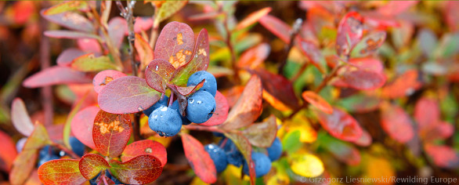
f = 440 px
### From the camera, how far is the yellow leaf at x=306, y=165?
About 13.2 cm

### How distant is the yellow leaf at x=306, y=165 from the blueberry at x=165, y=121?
About 5.8 cm

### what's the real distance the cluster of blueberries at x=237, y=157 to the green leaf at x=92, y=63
About 4.6 cm

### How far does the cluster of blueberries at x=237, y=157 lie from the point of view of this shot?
About 11.9 cm

